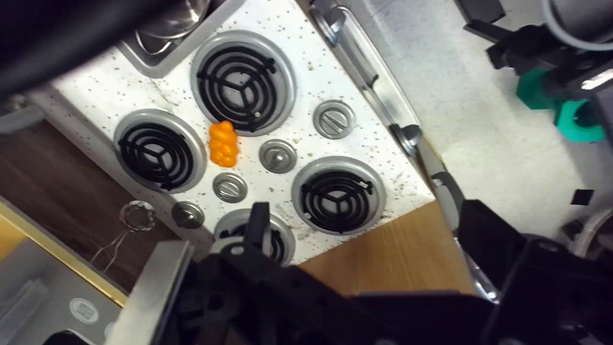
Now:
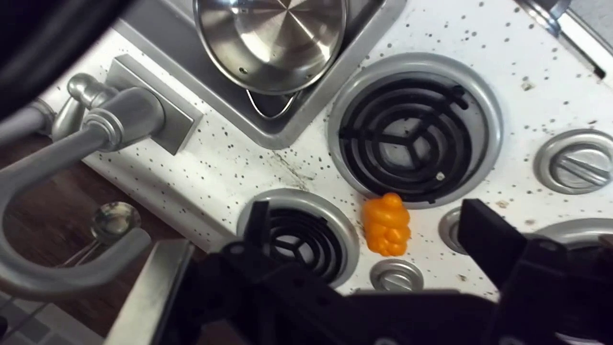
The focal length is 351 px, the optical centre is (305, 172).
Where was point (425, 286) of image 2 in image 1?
[248, 195]
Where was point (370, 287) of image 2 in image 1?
[212, 192]
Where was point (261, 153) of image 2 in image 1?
[140, 79]
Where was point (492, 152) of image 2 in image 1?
[289, 105]
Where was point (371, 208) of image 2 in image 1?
[213, 129]
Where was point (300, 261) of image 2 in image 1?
[162, 166]
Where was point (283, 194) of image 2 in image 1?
[154, 113]
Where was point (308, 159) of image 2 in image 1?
[175, 89]
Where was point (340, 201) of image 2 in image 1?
[196, 125]
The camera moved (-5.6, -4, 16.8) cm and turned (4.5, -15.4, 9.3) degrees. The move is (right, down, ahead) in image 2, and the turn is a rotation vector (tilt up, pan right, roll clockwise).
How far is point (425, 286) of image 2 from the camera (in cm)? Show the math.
Same point in image 1: (248, 195)
Lens distortion: small
Without the rotation = (248, 195) rotated by (-4.5, 15.4, -9.3) degrees = (349, 224)
Shift in x = 349 − 425 = -76 px
Pixels from centre = 349 − 305 = 44 px
Depth = (focal length × move right − pixels from centre × move ahead) / shift = (351 × (-5.6) − 44 × 16.8) / (-76) = (-1965.6 − 739.2) / (-76) = -2704.8 / (-76) = 35.6 cm
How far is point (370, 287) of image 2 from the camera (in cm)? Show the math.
Same point in image 1: (212, 192)
Lens distortion: small
Without the rotation = (212, 192) rotated by (-4.5, 15.4, -9.3) degrees = (314, 226)
Shift in y = 226 − 287 = -61 px
Pixels from centre = 226 − 172 = 54 px
Depth = (focal length × move down − pixels from centre × move ahead) / shift = (351 × (-4) − 54 × 16.8) / (-61) = (-1404 − 907.2) / (-61) = -2311.2 / (-61) = 37.9 cm
